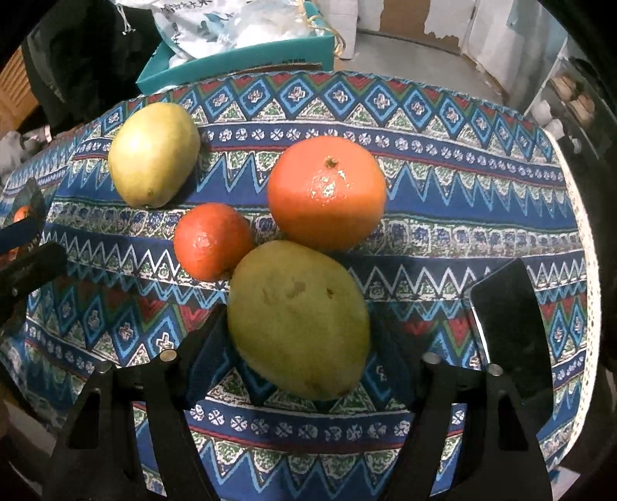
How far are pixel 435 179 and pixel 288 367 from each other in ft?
0.555

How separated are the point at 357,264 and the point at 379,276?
0.053ft

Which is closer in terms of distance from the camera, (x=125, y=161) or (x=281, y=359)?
(x=281, y=359)

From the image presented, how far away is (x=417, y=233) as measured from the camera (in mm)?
149

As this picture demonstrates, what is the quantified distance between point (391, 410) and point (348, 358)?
0.077 m

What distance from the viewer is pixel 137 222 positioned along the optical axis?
158 millimetres

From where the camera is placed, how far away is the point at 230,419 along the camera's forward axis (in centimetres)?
11.4

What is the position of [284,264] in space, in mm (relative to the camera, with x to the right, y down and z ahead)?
(-6, 6, 93)

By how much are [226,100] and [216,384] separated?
0.225 meters

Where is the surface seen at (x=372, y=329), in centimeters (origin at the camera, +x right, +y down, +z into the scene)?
(3.1, 3.4, 9.3)

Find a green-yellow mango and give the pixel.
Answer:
[297,320]

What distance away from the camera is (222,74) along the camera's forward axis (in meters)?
0.300

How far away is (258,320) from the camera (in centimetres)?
8.4

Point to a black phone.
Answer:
(509,328)

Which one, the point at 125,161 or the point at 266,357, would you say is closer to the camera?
the point at 266,357

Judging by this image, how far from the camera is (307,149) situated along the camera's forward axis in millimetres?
114

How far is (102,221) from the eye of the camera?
0.154 meters

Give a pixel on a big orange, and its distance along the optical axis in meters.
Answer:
(327, 193), 0.108 meters

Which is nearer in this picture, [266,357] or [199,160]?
[266,357]

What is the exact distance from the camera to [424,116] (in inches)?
6.43
